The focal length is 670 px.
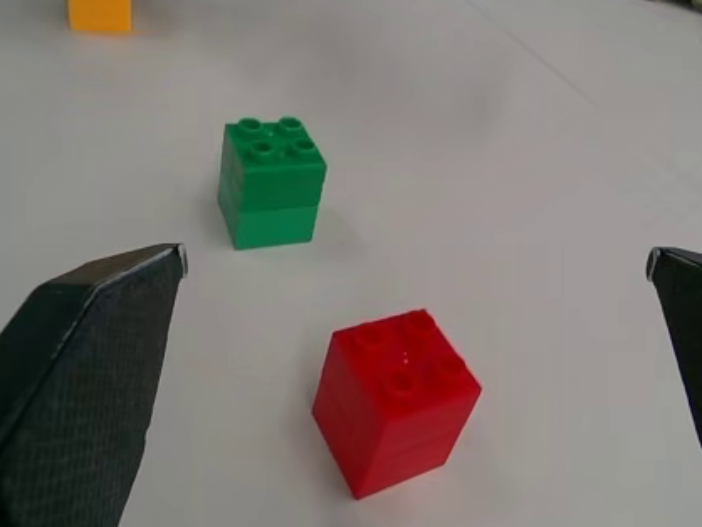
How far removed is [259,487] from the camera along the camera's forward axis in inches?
7.33

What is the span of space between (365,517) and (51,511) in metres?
0.134

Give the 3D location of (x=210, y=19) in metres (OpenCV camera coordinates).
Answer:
(-0.082, -0.145, 0.388)

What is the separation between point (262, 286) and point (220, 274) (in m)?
0.016

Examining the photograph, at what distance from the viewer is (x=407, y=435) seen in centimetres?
17.1

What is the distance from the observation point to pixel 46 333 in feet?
0.225

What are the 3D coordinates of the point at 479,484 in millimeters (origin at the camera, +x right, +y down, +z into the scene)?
(38, 65, 199)

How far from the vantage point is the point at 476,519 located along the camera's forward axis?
191 millimetres

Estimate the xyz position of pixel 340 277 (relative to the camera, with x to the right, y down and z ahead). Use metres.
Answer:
(-0.004, 0.005, 0.253)

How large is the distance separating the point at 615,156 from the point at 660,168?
2.7 centimetres

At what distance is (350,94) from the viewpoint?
35.6 cm

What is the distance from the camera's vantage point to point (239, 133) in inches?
9.31

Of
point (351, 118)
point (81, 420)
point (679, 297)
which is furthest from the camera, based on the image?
point (351, 118)

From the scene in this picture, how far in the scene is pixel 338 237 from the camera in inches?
10.59

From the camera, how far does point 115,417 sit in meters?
0.078

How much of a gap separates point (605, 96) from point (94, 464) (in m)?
0.429

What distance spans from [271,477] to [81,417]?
0.127 meters

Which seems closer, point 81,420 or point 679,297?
point 81,420

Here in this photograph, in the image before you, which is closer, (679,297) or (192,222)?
(679,297)

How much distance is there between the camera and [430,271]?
0.264m

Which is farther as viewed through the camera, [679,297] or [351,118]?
[351,118]

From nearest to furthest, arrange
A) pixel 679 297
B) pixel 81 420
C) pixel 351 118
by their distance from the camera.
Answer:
pixel 81 420
pixel 679 297
pixel 351 118

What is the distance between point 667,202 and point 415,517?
0.238 m
